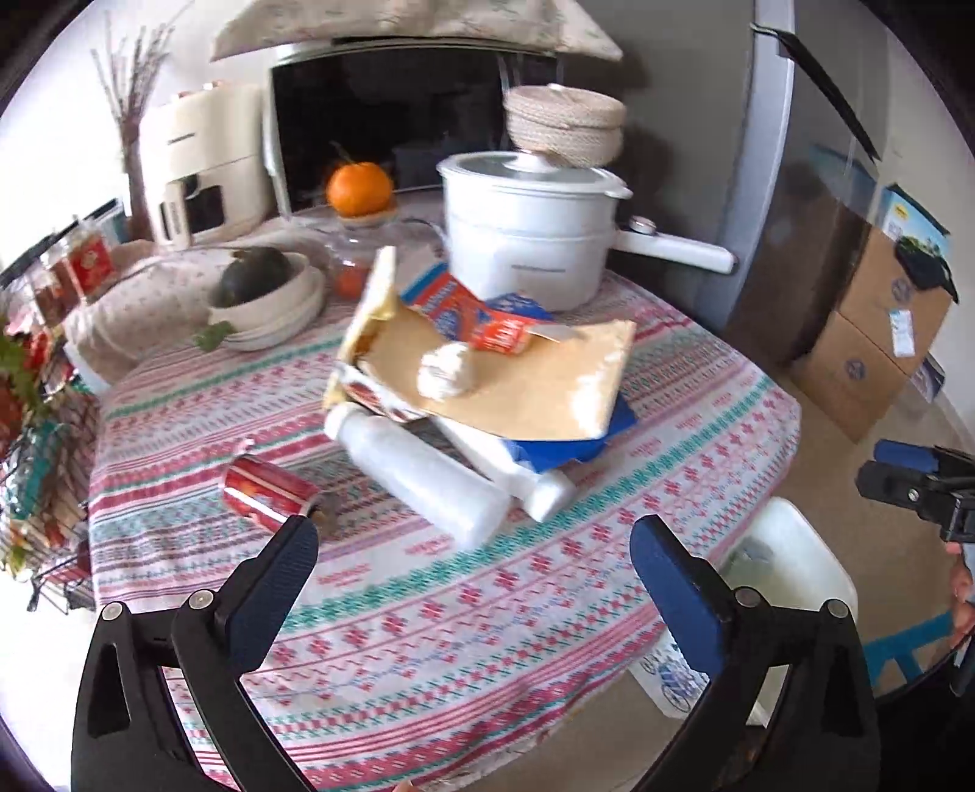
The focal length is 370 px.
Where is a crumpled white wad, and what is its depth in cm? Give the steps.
Pixel: (444, 370)
Endpoints: (444, 399), (445, 344)
Size in pixels = √((445 - 444)² + (399 - 344)²) = 55 px
True size ≈ 3.9 cm
Depth = focal length × true size / size in pixels = 370 × 3.9 / 55 = 26.2 cm
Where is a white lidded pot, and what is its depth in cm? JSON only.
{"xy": [524, 238], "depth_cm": 37.8}
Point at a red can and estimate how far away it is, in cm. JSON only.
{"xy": [269, 491], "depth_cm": 23.1}
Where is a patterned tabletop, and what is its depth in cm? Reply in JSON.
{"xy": [427, 628], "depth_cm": 21.9}
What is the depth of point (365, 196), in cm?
38.2
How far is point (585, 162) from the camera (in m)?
0.402
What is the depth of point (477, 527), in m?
0.235
